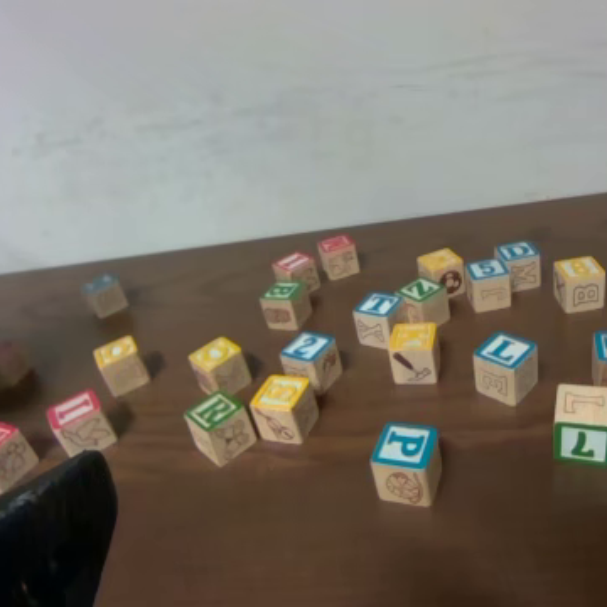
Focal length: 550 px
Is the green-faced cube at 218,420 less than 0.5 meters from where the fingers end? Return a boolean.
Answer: true
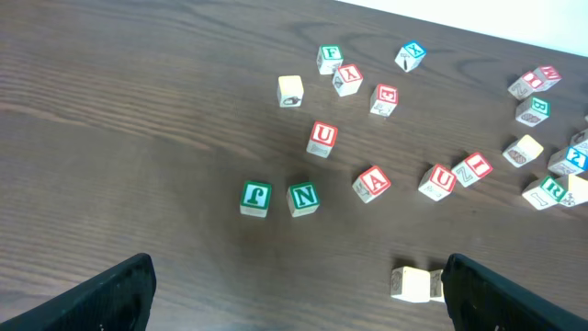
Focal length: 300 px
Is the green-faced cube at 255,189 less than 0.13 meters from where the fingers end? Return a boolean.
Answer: false
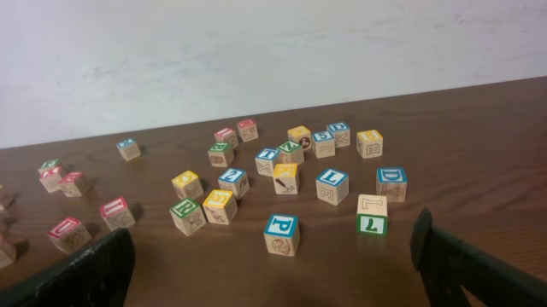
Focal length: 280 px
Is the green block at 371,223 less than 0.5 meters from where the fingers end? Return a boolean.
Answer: true
